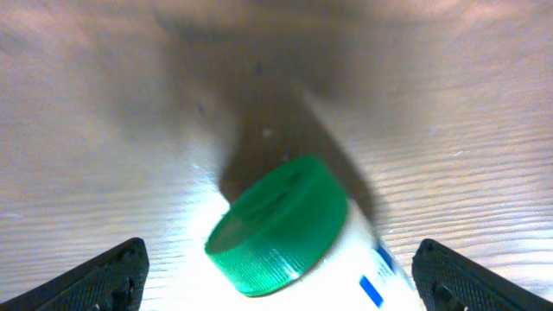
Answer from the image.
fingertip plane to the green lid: 0.3 inches.
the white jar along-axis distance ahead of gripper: 0.2 inches.
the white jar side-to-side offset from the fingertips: 0.3 inches to the right.
